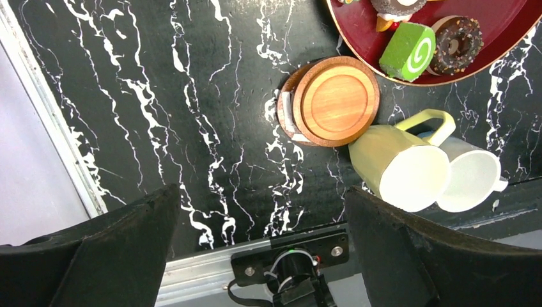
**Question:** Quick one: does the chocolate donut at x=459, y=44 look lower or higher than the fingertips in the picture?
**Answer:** higher

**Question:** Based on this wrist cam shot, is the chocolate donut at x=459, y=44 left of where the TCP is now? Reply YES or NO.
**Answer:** NO

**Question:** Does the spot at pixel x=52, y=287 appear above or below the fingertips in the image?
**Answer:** below

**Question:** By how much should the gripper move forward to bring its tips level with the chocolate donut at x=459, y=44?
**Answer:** 22.9 cm

